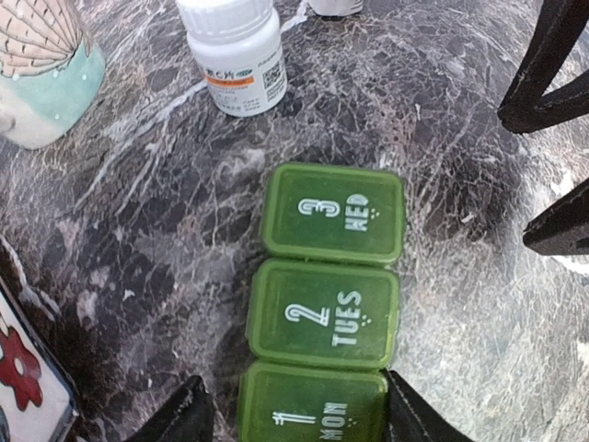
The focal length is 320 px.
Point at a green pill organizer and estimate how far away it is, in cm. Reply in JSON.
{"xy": [328, 212], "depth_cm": 8.9}
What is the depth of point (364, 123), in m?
0.123
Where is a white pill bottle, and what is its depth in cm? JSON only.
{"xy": [234, 34], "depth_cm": 8.3}
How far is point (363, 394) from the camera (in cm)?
7.4
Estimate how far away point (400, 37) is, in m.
0.135
